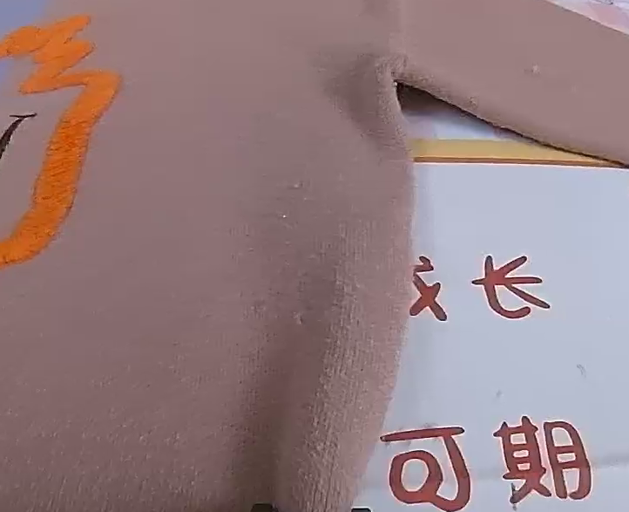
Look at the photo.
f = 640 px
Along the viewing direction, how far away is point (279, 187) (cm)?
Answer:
21
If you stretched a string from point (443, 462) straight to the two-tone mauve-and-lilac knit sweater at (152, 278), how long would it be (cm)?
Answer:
10
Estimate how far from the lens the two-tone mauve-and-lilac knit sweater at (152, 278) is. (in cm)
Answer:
19
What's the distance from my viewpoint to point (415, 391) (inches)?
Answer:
7
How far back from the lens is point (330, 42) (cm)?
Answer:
30
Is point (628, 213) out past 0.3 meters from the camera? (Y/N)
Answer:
N.
